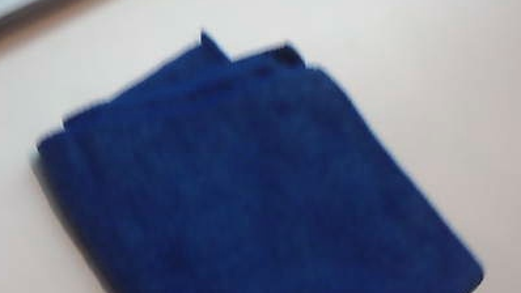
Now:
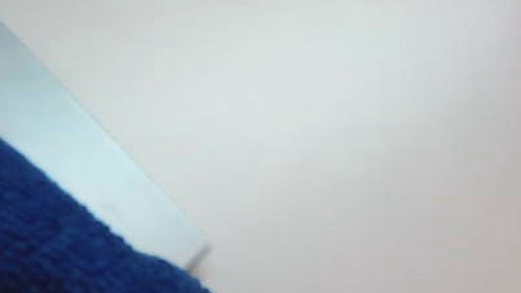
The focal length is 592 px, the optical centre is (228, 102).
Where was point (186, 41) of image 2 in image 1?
out of view
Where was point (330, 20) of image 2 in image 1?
out of view
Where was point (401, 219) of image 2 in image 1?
out of view
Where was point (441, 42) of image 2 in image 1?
out of view
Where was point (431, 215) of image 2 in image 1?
out of view
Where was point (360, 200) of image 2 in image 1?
out of view
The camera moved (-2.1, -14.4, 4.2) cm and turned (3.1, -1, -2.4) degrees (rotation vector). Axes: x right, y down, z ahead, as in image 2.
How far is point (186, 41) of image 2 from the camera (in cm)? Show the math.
Same point in image 1: out of view, so can't triangulate
Depth by eye ≈ 42.9 cm
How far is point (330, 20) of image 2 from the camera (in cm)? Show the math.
Same point in image 1: out of view, so can't triangulate
Depth by eye ≈ 50.8 cm
